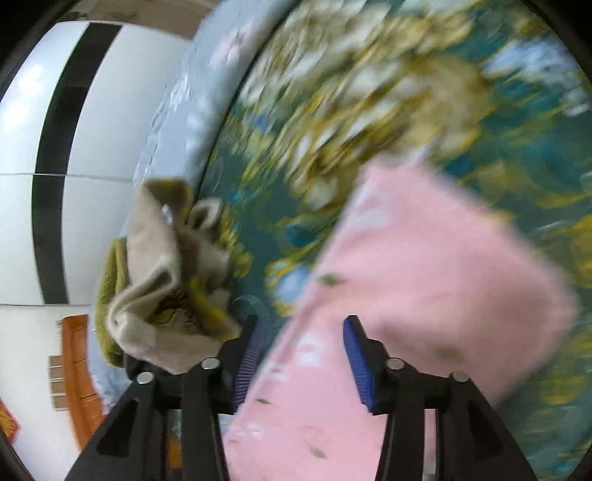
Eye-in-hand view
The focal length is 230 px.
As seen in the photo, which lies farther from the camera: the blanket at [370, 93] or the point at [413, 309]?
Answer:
Looks like the blanket at [370, 93].
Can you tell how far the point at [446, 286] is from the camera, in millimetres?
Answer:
Depth: 132 mm.
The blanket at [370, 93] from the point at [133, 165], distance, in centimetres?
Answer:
I'd say 146.1 cm.
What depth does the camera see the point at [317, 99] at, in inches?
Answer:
That's 8.8 in.
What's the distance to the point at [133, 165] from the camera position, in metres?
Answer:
Looks like 1.049 m.
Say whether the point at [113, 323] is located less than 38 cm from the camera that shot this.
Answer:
Yes
